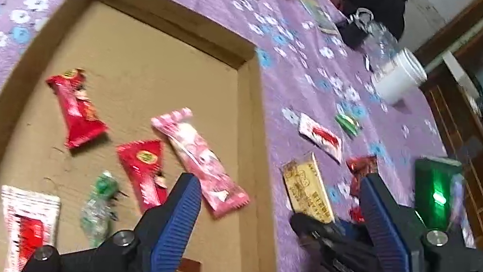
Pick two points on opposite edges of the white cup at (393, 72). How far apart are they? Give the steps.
True size ≈ 7.3 cm
Edge pixels: (385, 63), (408, 89)
Size in the image = sqrt((408 - 385)^2 + (89 - 63)^2) = 35 px
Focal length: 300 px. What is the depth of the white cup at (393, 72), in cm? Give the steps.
Distance from the camera = focal length * true size / size in the image = 300 * 7.3 / 35 = 62.6 cm
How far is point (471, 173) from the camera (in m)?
1.026
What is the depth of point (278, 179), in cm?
28.7
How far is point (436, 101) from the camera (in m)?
1.408
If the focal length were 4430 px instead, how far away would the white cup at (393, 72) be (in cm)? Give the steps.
Distance from the camera = focal length * true size / size in the image = 4430 * 7.3 / 35 = 924.0 cm
